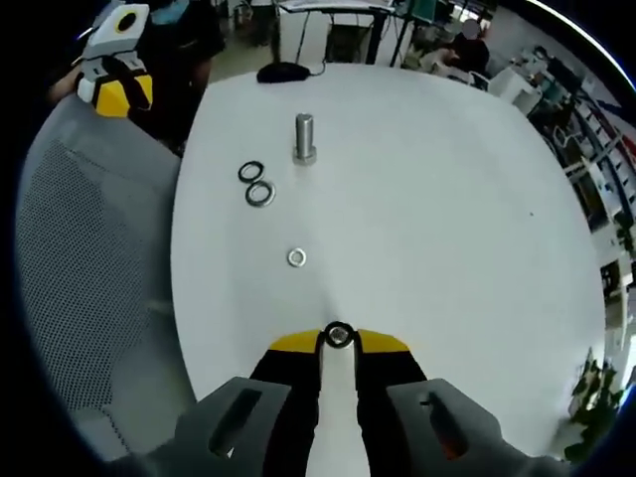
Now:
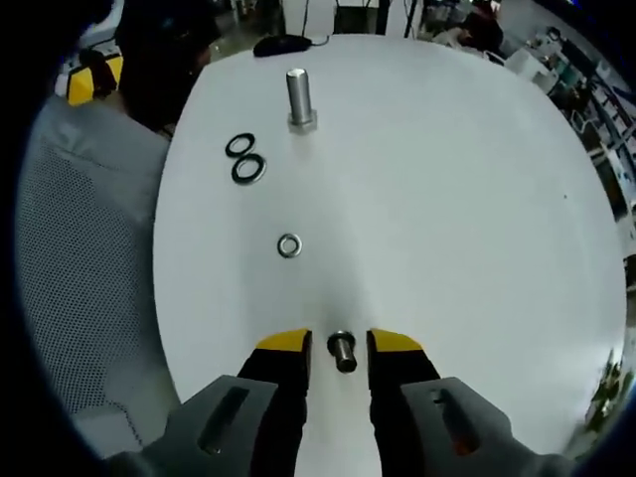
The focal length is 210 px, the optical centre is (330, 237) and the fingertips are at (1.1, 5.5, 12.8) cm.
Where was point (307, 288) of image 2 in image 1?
[311, 292]
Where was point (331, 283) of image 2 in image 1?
[329, 289]
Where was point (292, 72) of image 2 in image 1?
[300, 117]
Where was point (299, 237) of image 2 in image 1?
[304, 250]
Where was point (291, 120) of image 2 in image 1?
[296, 154]
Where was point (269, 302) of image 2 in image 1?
[280, 304]
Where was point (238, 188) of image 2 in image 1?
[250, 209]
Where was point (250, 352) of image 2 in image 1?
[263, 353]
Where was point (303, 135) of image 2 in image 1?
[306, 166]
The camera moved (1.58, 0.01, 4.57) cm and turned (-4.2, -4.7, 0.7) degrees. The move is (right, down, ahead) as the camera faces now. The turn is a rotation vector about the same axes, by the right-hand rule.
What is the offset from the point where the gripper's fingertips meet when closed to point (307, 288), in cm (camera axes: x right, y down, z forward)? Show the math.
Match in image 1: (311, 292)
Lens distortion: small
With the camera's turn undone = (311, 292) rotated by (4.2, 4.7, -0.7) degrees = (329, 276)
Parallax in x = 329 - 307 = 22 px
Pixels from centre = 329 - 330 = -1 px
Depth = (focal length · move right - pixels from centre · move ahead) / parallax = (210 · 1.58 - (-1) · 4.57) / 22 = (331.8 - (-4.57)) / 22 = 336.37 / 22 = 15.3 cm
Right of the camera = (x - centre x) · depth / focal length = (307 - 330) · 15.3 / 210 = -1.7 cm
Down from the camera = (y - centre y) · depth / focal length = (288 - 237) · 15.3 / 210 = 3.7 cm
From the fingertips = (right, down, depth) - fingertips = (-1.7, 3.7, 15.3) - (1.1, 5.5, 12.8) = (-2.8, -1.8, 2.5) cm
Would the fingertips close on that exact spot? no
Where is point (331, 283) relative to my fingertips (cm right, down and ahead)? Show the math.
Match in image 1: (329, 289)
Lens distortion: small
With the camera's turn undone = (329, 289) rotated by (4.2, 4.7, -0.7) degrees = (347, 273)
Parallax in x = 347 - 331 = 16 px
Pixels from centre = 347 - 330 = 17 px
Depth = (focal length · move right - pixels from centre · move ahead) / parallax = (210 · 1.58 - 17 · 4.57) / 16 = (331.8 - 77.69) / 16 = 254.11 / 16 = 15.9 cm
Right of the camera = (x - centre x) · depth / focal length = (331 - 330) · 15.9 / 210 = 0.1 cm
Down from the camera = (y - centre y) · depth / focal length = (283 - 237) · 15.9 / 210 = 3.5 cm
From the fingertips = (right, down, depth) - fingertips = (0.1, 3.5, 15.9) - (1.1, 5.5, 12.8) = (-1.0, -2.0, 3.1) cm
Would the fingertips close on that exact spot? no
